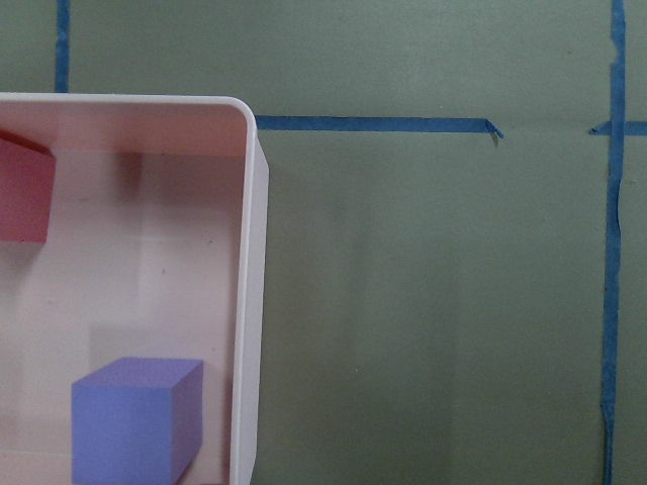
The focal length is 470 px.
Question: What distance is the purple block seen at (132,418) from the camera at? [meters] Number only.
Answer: 0.274

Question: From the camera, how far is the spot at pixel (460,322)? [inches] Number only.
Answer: 13.0

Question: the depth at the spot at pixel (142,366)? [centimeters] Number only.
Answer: 31.7

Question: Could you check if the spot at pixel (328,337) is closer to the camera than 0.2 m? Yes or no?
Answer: no

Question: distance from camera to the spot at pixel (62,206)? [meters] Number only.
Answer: 0.339

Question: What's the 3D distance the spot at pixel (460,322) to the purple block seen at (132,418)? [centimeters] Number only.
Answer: 22.1

